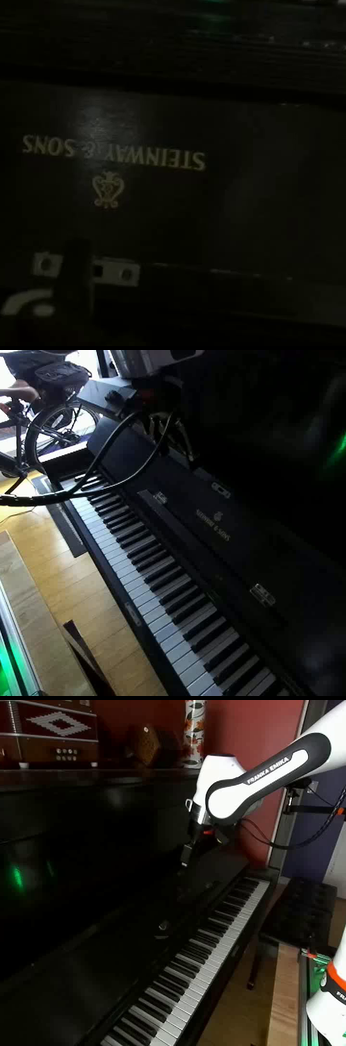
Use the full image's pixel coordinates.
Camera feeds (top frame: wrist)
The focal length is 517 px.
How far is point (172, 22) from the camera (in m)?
0.373
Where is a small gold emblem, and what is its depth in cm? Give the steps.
Position in the image: (108, 189)
Edges: (108, 170), (108, 208)
Apparent size = 208 − 170 = 38 px
Real size ≈ 2.3 cm
Distance = focal length × real size ÷ apparent size = 517 × 2.3 ÷ 38 = 31.3 cm
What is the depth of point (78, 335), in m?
0.103
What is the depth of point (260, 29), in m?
0.373
